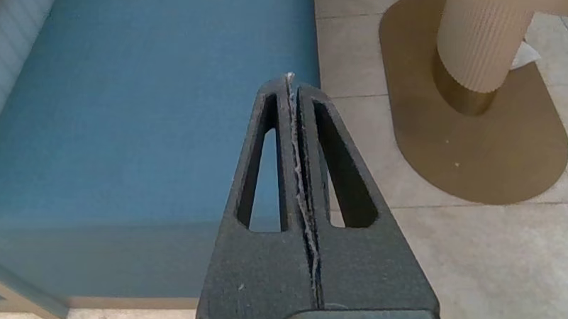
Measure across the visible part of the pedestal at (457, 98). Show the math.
True span: about 41.8 cm
Opposite edges: (391, 109), (545, 85)
Span in pixels = sqrt((545 - 391)^2 + (109 - 85)^2) = 156 px
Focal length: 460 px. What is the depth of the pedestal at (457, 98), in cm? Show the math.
Depth = focal length * true span / span in pixels = 460 * 41.8 / 156 = 123.3 cm
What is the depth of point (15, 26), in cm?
82.9
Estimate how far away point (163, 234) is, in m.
0.631
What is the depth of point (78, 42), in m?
0.848
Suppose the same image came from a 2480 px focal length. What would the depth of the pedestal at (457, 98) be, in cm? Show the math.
Depth = focal length * true span / span in pixels = 2480 * 41.8 / 156 = 664.5 cm
